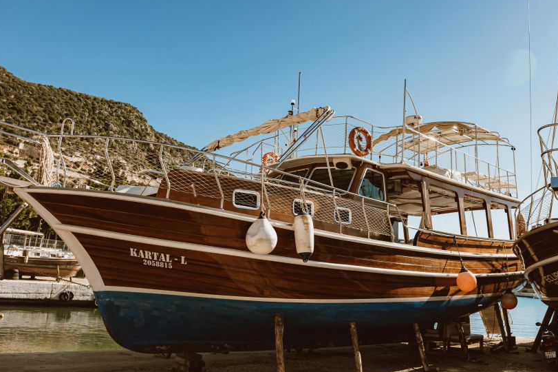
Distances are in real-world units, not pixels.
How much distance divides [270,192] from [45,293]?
17722mm

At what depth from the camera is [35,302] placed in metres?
19.3

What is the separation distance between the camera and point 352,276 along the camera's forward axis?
658 cm

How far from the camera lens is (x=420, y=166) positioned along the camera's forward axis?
33.4 ft

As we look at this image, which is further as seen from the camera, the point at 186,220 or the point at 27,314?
the point at 27,314

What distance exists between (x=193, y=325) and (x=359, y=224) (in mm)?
3130

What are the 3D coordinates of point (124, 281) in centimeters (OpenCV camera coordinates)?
(-206, 128, 555)

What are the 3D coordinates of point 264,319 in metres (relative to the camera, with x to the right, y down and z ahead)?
(-0.21, 2.02, 6.17)

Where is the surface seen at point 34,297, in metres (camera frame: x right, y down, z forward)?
(-11.23, 5.10, 19.23)

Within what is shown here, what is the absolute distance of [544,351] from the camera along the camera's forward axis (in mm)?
7695

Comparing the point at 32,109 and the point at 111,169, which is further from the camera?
the point at 32,109

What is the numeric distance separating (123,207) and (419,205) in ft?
27.6

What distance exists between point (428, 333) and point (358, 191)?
362cm

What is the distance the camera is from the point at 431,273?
761 cm

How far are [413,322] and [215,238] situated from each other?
4.54 metres

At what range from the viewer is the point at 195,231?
18.4 feet

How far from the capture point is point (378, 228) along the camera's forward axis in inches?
286

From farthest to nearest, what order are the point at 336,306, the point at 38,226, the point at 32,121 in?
the point at 32,121 → the point at 38,226 → the point at 336,306

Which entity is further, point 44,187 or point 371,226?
point 371,226

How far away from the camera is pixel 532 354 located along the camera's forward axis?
31.0 feet

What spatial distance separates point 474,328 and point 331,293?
26725mm

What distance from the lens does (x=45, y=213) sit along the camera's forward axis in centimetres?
546

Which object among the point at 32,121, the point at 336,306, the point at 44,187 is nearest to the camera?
the point at 44,187
